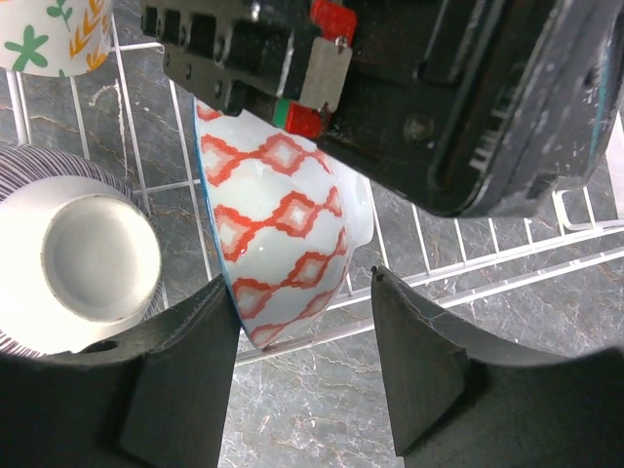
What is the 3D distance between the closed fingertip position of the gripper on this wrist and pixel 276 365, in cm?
13.6

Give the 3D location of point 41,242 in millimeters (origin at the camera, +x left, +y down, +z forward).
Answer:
(89, 2, 124)

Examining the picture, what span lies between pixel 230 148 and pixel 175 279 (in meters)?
0.16

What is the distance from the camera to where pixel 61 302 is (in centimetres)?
12.6

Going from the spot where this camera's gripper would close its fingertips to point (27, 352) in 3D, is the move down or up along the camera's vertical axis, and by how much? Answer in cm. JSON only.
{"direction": "down", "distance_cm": 2.3}

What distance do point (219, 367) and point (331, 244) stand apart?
5.1 centimetres

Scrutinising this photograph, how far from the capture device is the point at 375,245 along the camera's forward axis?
0.28 meters

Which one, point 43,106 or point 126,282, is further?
point 43,106

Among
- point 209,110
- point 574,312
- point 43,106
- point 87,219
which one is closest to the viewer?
point 209,110

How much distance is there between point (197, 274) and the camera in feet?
0.84

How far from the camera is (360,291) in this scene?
0.27m

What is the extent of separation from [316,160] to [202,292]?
5.4 centimetres

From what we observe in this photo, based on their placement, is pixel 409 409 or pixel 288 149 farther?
pixel 288 149

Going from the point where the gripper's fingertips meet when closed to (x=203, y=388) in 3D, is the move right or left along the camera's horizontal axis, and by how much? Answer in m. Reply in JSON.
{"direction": "left", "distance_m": 0.024}

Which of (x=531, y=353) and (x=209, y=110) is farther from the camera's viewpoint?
(x=209, y=110)

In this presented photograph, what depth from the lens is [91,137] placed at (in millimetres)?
250

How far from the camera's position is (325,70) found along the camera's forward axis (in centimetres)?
5.3

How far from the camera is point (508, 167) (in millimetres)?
42

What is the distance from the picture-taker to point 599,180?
0.32m

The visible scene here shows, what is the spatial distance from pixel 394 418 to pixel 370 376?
6.74 inches

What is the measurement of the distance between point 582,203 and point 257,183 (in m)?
0.32

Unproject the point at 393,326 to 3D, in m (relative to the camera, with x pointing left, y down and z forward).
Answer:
(-0.024, 0.026, 0.111)

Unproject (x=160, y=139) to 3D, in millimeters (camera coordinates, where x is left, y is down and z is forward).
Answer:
(103, -65, 258)

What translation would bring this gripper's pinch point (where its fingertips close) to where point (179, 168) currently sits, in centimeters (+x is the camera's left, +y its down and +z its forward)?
(8.8, -6.3, 11.0)

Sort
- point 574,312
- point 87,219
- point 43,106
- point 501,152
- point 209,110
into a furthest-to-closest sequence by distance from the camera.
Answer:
1. point 574,312
2. point 43,106
3. point 87,219
4. point 209,110
5. point 501,152

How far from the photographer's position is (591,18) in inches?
1.48

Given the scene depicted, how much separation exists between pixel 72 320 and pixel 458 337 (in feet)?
0.41
